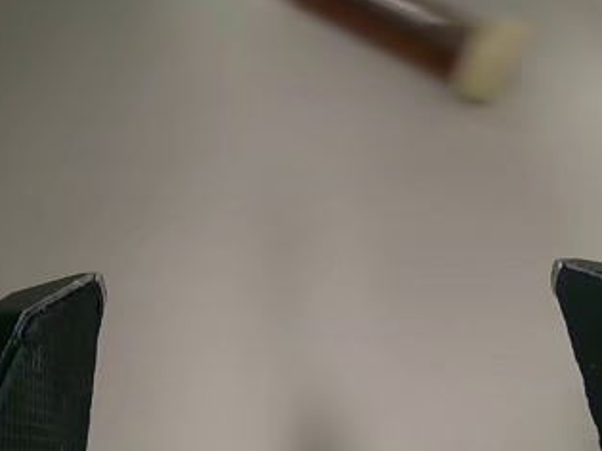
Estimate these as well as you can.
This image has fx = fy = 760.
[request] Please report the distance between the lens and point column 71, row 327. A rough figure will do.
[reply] Depth: 3 inches.
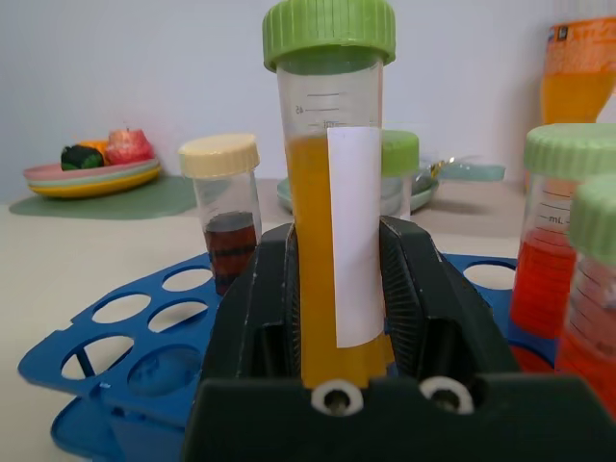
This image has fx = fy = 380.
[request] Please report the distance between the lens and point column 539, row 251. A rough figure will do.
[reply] Depth: 6 inches.
